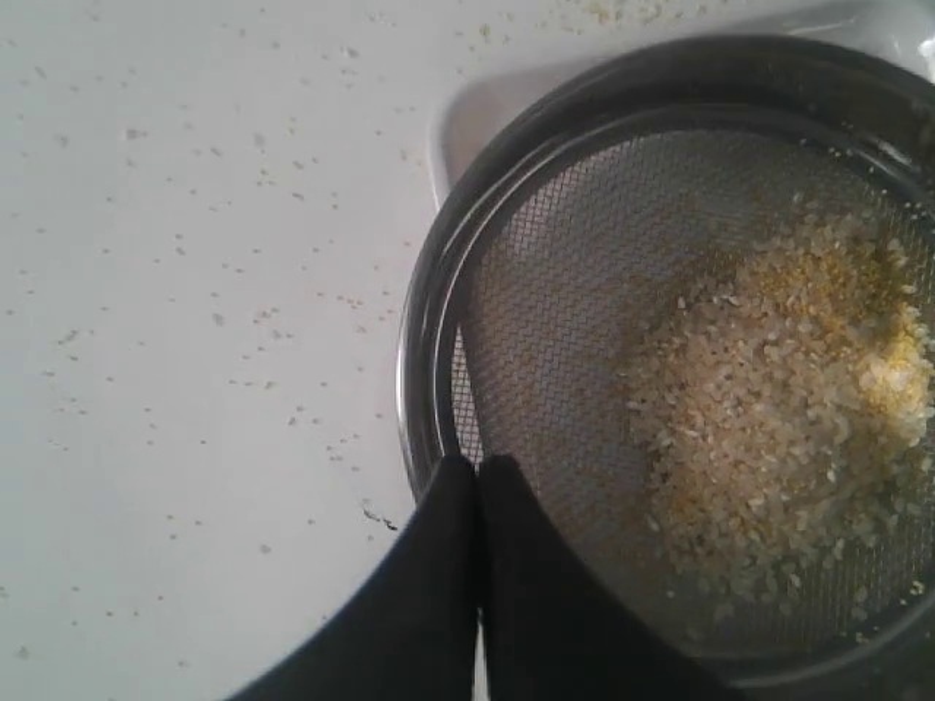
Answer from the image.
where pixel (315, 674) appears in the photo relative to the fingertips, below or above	below
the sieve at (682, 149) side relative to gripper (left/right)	right
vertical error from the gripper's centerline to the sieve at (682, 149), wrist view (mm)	36 up
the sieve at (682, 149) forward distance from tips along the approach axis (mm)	170
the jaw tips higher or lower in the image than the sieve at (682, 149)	lower
